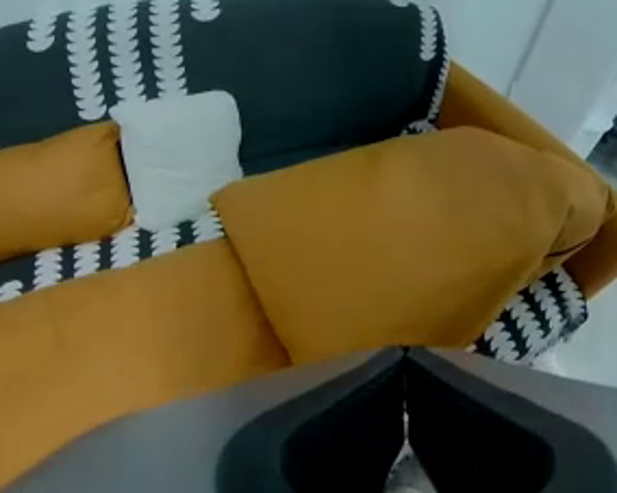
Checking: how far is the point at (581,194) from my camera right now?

Roughly 12.8 inches.

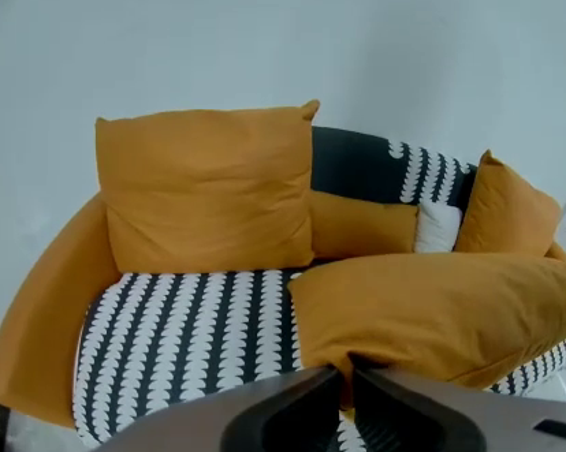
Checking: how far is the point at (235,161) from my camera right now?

Roughly 15.4 inches.

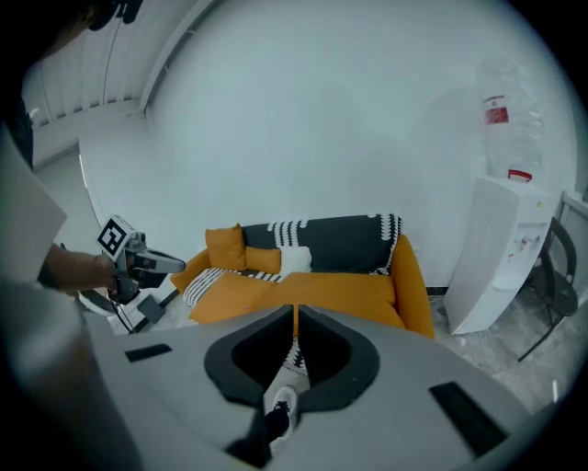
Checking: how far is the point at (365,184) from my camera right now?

Roughly 24.7 inches.

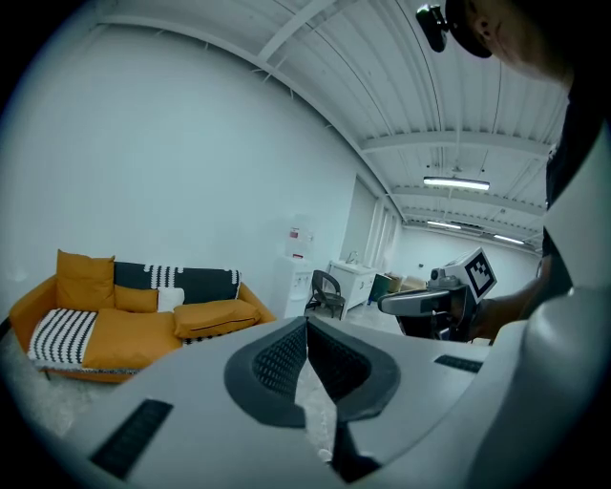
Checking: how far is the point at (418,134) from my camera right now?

Roughly 56.3 inches.

